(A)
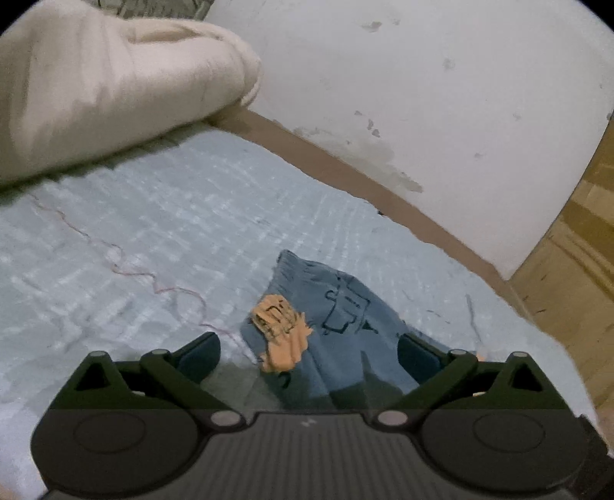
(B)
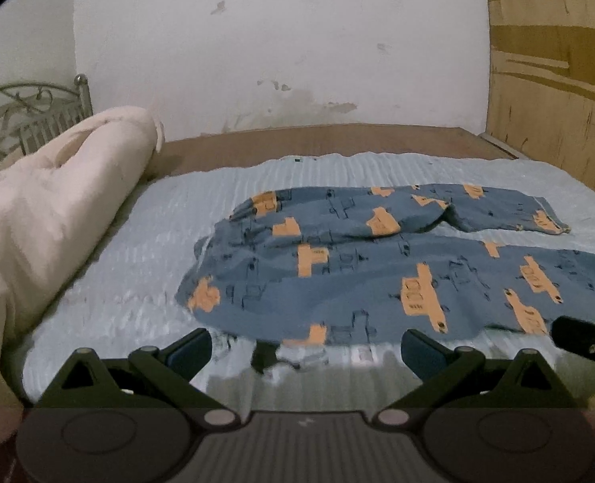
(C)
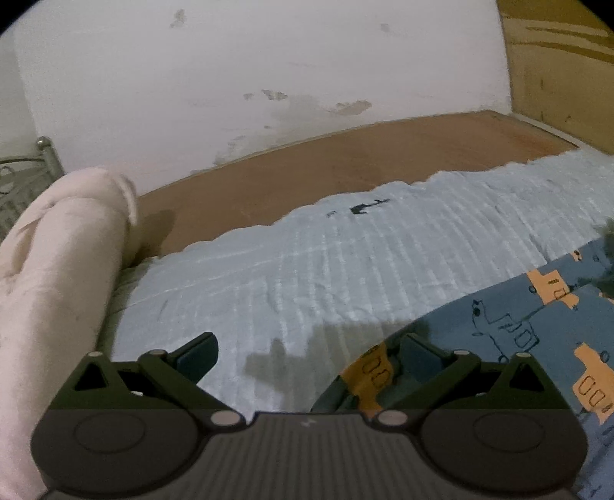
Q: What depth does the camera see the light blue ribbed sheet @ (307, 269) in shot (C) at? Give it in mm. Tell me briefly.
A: 340 millimeters.
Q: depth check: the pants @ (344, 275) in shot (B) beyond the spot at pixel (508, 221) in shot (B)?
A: No.
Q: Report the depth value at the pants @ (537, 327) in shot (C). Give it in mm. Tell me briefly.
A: Estimated at 177 millimeters.
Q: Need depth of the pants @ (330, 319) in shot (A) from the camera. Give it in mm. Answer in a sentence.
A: It's 192 millimeters away.
